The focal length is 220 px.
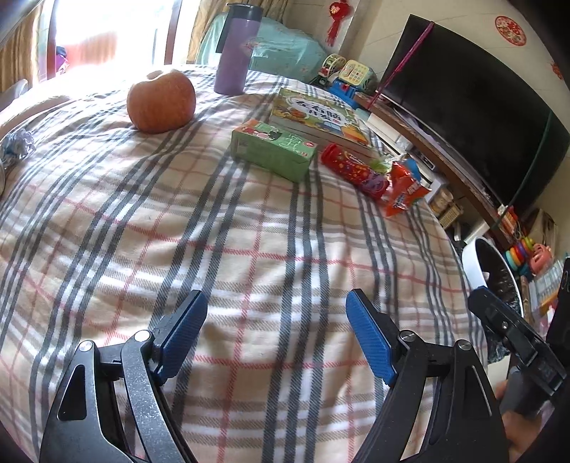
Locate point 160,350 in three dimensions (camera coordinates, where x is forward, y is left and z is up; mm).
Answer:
(65, 42, -43)

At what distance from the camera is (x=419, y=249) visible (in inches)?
8.28

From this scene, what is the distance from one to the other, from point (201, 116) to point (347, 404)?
1.147 feet

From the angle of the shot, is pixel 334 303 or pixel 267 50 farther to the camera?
pixel 267 50

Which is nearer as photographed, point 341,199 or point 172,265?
point 172,265

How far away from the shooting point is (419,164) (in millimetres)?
975

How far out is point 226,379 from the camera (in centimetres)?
10.1

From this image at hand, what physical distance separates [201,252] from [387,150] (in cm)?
40.5

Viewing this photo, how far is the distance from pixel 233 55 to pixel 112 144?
271 mm

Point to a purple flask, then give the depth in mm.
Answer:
[235, 50], 287 mm

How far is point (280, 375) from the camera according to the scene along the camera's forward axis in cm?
11.0

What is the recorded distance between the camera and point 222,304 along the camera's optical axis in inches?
5.08

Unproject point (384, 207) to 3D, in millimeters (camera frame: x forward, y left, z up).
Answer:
(243, -134, 34)

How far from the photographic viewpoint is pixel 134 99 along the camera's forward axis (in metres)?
0.183

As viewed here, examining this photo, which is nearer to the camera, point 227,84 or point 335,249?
point 335,249

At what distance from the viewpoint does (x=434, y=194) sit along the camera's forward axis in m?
0.929

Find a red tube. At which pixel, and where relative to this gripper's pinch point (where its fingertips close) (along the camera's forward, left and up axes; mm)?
(353, 169), offset (113, -95, 112)

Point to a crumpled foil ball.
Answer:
(16, 144)

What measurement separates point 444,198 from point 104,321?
1301 mm

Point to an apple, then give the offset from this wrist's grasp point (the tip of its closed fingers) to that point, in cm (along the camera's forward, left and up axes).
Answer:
[160,102], offset (6.4, 13.0, 18.7)

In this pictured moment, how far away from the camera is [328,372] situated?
0.116 metres

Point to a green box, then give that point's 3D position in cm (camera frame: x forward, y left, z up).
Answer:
[273, 150], at (20.7, 0.1, 8.4)
